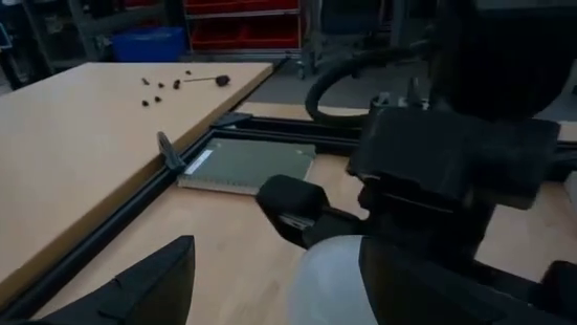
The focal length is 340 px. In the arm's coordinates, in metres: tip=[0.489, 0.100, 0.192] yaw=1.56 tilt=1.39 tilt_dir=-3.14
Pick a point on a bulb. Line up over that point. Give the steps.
Bulb: pixel (337, 304)
Going straight down, the gripper lands: below the picture
Gap right in the picture ≈ 0.027 m
Gap up in the picture ≈ 0.019 m
Picture right, in the arm's axes = (cos(yaw), sin(yaw)) = (cos(1.56), sin(1.56)) = (0.011, 1.000)
Picture up, in the arm's axes = (-sin(yaw), cos(yaw)) = (-1.000, 0.011)
Move = gap right * picture right + gap up * picture up = 0.027 * (0.011, 1.000) + 0.019 * (-1.000, 0.011) = (-0.019, 0.027) m
Target = tip + move = (0.489, 0.100) + (-0.019, 0.027) = (0.470, 0.127) m
Distance to move = sqrt((-0.019)^2 + 0.027^2) = 0.033 m
Already lined up (within 0.02 m)? 0.033 >= 0.02, so no
